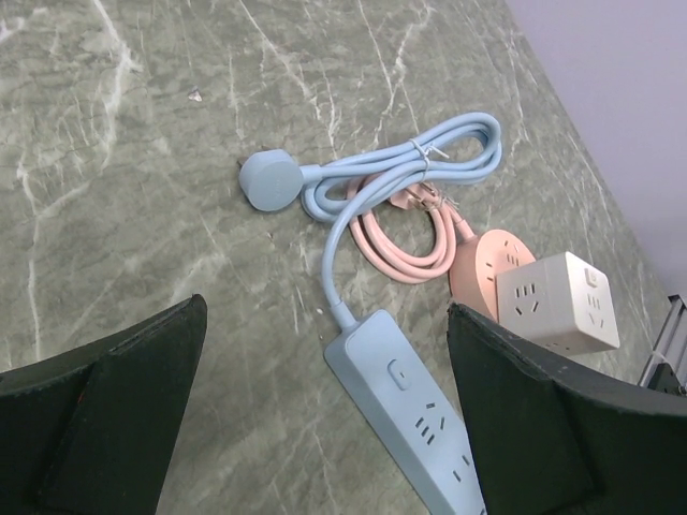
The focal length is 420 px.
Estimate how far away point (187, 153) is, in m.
0.250
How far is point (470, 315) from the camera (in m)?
0.127
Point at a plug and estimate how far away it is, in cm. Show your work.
Location: (554, 299)
Opposite edges: (498, 317), (611, 296)
Apparent span = √((611 - 498)² + (317 - 296)²) = 115 px
Physical span ≈ 8.2 cm
Depth = focal length · physical span / apparent span = 420 · 8.2 / 115 = 29.9 cm
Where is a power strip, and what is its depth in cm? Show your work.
Location: (373, 359)
Opposite edges: (383, 444), (447, 400)
Apparent span = √((447 - 383)² + (444 - 400)²) = 78 px
Physical span ≈ 4.8 cm
Depth = focal length · physical span / apparent span = 420 · 4.8 / 78 = 25.8 cm
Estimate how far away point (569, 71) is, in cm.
64.9
